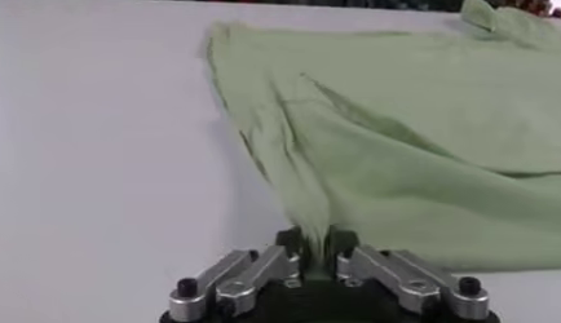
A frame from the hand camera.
the shirt near (456, 140) distance from viewpoint = 12.2 in.
depth reading for point (160, 129) = 11.6 in.
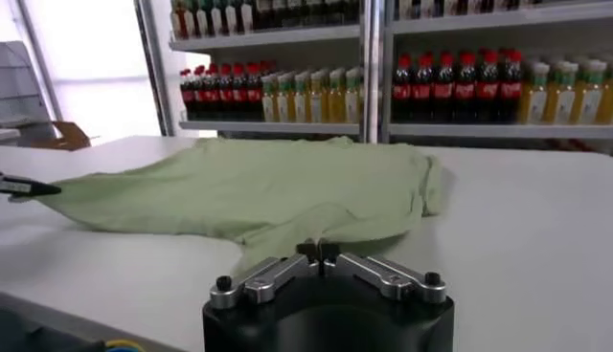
the shirt near (258, 192) distance from viewpoint = 20.4 in.
depth reading for the tabletop near (517, 220) = 16.2 in.
